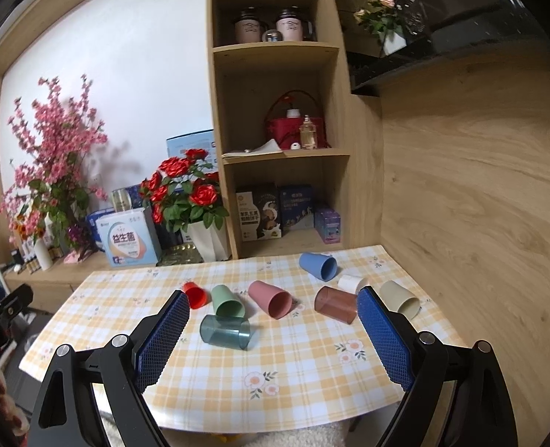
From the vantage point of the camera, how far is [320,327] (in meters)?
0.474

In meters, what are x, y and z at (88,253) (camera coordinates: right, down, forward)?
(-1.077, 0.162, 0.983)

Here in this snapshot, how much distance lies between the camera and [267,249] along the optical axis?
3.007ft

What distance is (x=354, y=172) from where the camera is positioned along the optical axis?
0.722 metres

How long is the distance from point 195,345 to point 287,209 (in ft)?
2.383

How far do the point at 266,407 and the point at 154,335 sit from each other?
0.349 m

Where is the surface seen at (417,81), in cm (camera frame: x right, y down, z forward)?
(36.9, -37.2, 42.1)

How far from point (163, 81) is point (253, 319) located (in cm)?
111.6

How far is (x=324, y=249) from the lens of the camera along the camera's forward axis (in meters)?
0.879

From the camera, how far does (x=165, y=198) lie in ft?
2.113

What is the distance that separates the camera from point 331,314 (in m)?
0.483

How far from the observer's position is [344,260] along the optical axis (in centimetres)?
74.1

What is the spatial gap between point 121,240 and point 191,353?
66.6cm

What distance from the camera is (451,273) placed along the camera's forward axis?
415mm

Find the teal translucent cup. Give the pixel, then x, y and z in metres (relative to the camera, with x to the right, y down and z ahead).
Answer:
[226,331], at (-0.096, 0.213, 0.409)

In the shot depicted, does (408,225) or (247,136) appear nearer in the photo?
(408,225)

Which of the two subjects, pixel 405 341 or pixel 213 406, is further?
pixel 213 406

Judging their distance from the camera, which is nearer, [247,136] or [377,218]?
[377,218]
